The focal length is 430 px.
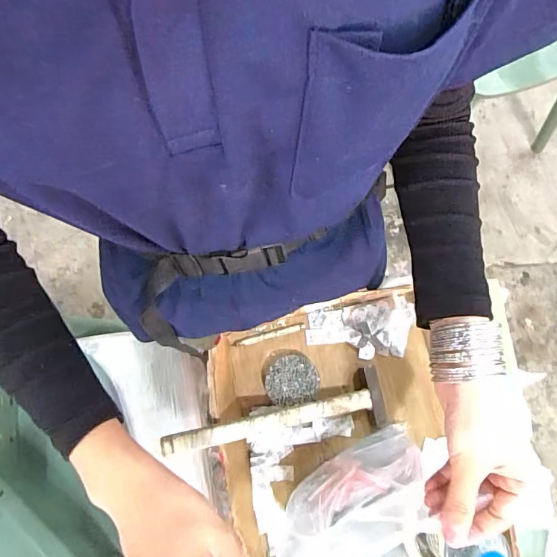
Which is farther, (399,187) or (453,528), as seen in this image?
(399,187)

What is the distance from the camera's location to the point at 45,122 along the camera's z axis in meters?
0.171

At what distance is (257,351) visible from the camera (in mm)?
500

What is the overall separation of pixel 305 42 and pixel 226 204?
0.347ft

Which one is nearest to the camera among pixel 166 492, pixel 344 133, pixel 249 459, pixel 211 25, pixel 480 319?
pixel 211 25

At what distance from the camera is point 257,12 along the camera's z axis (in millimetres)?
160

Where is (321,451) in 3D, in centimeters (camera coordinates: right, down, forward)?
(4.8, 19.3, 47.3)

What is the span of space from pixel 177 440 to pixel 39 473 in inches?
13.25

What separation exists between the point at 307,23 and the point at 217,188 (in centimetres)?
9.5

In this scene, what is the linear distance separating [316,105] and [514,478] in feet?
0.898

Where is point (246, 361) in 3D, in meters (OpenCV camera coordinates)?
(-0.037, 0.095, 0.497)

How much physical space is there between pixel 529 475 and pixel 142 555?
0.255 m

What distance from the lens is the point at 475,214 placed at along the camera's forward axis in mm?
337

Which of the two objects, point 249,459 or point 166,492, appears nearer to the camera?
point 166,492

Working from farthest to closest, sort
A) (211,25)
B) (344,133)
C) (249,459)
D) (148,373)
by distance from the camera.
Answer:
(148,373)
(249,459)
(344,133)
(211,25)

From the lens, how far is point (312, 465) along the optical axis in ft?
1.531

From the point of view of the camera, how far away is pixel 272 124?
0.646 ft

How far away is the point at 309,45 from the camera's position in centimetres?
16.8

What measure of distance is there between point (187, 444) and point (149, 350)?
0.298m

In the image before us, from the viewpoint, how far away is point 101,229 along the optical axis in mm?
285

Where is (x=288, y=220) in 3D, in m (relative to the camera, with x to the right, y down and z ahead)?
(0.007, -0.037, 0.283)

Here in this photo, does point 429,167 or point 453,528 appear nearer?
point 453,528

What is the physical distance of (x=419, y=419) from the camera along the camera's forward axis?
1.564 feet
